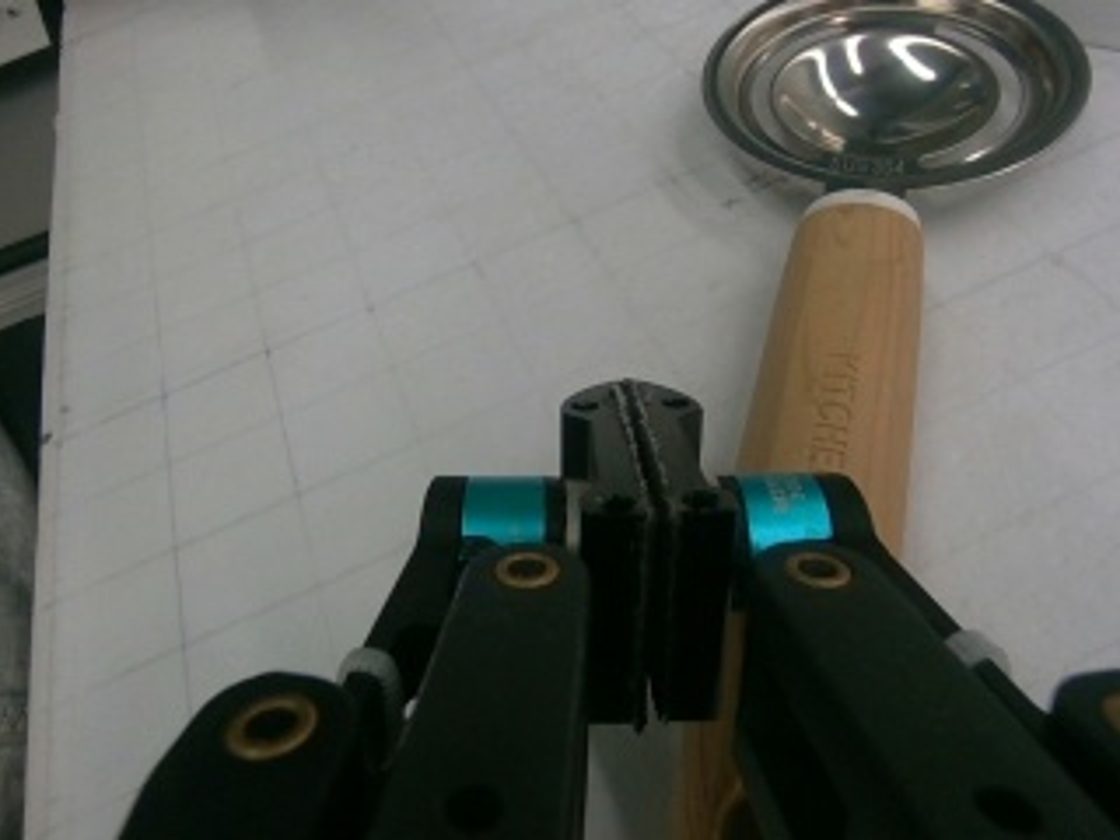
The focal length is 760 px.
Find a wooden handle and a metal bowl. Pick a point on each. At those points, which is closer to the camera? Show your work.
Wooden handle: at (838, 376), depth ≈ 10.7 cm
Metal bowl: at (887, 96), depth ≈ 15.6 cm
Depths: 10.7 < 15.6
Answer: wooden handle
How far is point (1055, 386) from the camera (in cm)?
12.0
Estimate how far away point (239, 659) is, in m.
0.121
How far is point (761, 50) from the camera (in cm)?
16.5
